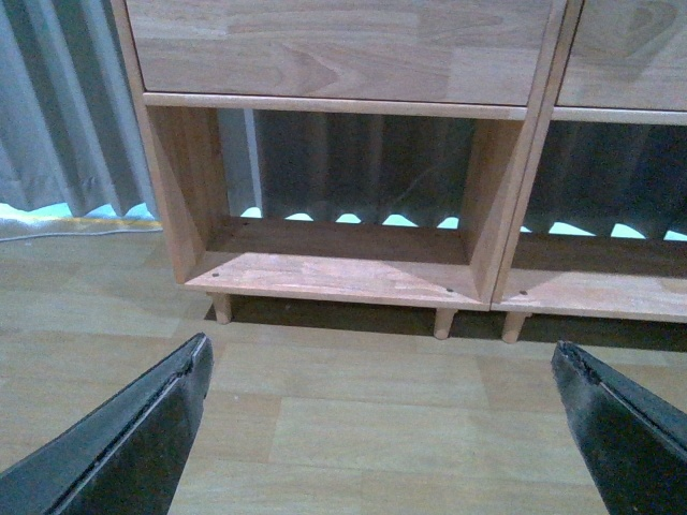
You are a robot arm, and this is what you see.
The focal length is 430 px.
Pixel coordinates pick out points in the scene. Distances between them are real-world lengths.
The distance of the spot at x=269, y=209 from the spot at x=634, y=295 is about 0.818 m.
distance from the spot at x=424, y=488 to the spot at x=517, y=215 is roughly 0.441 m
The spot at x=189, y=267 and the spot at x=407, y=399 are 0.480 m apart.
